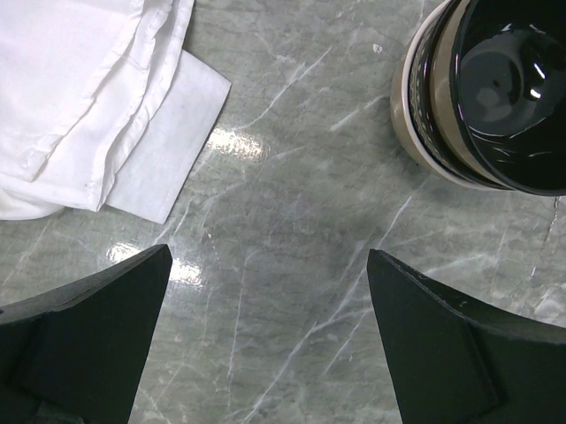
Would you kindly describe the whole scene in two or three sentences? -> A grey, marble-patterned surface is seen from above, with folded white cloth at the upper left and a nested stack of bowls at the upper right. Two dark gripper fingers reach in from the bottom corners. The middle of the surface is clear, with some bright light reflections on the left.
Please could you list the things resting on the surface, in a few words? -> Stacked bowls, white cloth.
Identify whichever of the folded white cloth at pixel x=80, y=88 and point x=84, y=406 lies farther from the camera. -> The folded white cloth at pixel x=80, y=88 lies farther out.
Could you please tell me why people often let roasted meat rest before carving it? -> Resting helps the meat keep more of its juices when it is cut.
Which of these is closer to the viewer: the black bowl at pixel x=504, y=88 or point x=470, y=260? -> The black bowl at pixel x=504, y=88 is nearer.
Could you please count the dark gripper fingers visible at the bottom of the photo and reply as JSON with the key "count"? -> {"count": 2}
